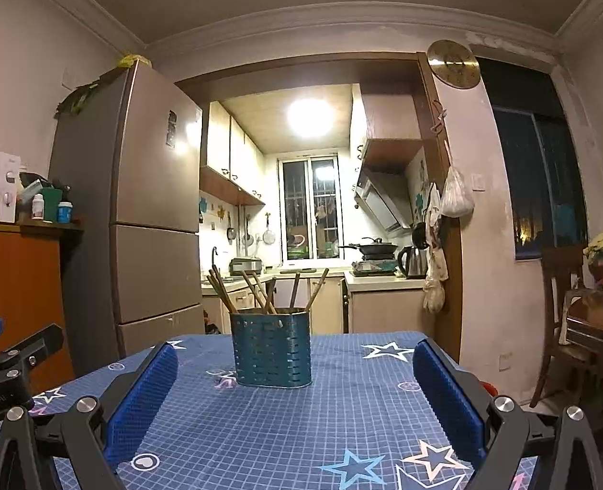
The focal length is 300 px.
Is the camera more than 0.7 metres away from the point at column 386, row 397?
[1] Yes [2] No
[2] No
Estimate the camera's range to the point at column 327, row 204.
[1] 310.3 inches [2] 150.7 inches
[2] 150.7 inches
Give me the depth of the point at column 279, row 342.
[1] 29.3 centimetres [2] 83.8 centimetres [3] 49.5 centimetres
[3] 49.5 centimetres
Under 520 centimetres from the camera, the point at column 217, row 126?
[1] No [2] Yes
[2] Yes
